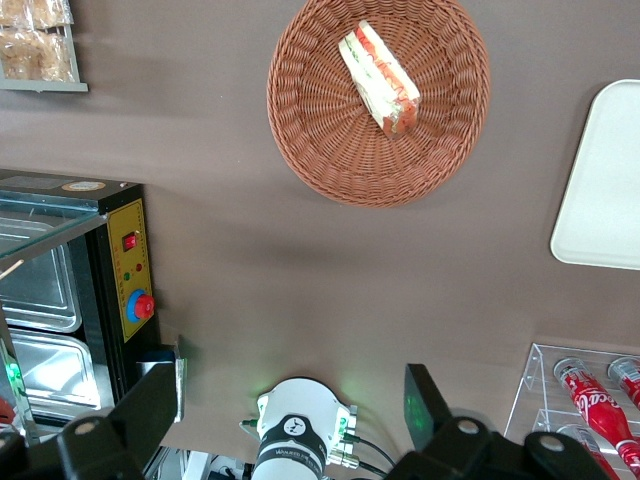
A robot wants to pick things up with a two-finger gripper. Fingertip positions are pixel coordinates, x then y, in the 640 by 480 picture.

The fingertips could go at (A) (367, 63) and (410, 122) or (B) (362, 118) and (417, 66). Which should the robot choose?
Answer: B

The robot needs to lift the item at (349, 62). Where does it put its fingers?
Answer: [[363, 112], [415, 68]]

